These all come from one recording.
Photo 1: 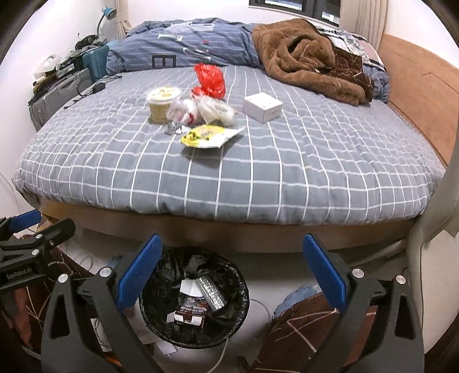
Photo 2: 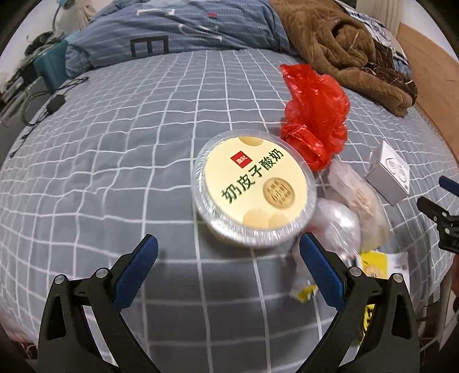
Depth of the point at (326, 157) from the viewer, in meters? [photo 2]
0.167 m.
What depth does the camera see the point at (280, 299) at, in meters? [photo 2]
Around 0.122 m.
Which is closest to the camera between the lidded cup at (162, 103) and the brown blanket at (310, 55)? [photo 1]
Looks like the lidded cup.
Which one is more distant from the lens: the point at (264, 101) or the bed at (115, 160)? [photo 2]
It would be the point at (264, 101).
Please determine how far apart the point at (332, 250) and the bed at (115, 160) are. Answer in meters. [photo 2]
Close to 0.254 m.
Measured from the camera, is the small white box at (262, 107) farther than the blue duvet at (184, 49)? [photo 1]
Nope
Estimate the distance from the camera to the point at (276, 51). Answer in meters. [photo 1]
The camera is 0.676 m from the point at (276, 51).
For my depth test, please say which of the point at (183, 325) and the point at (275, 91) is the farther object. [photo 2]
The point at (275, 91) is farther.
